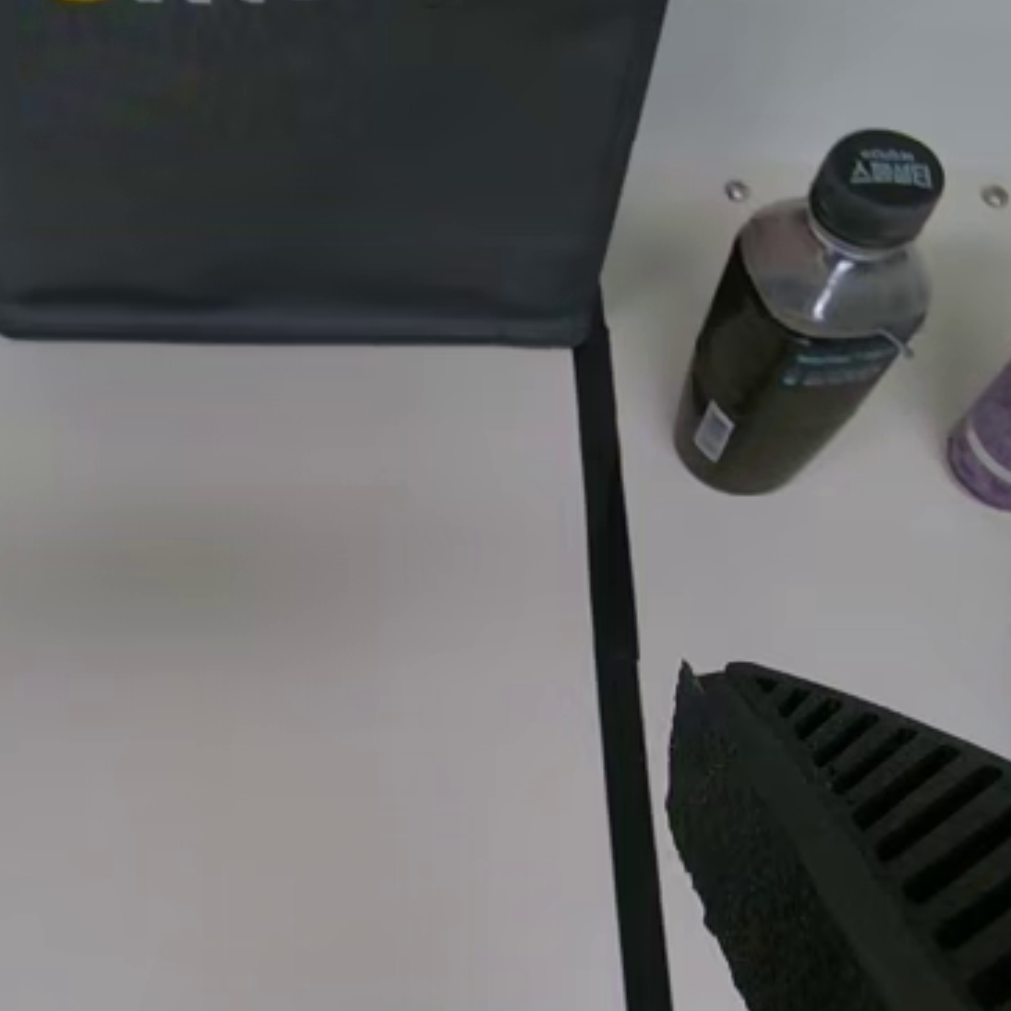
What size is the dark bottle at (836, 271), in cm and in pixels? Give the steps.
Actual size ≈ 16.4 cm
Endpoints: (684, 462), (932, 153)
Apparent size = √((932 - 684)² + (462 - 153)²) = 396 px
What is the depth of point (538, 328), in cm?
53.4
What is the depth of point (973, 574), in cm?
49.2
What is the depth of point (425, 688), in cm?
46.8
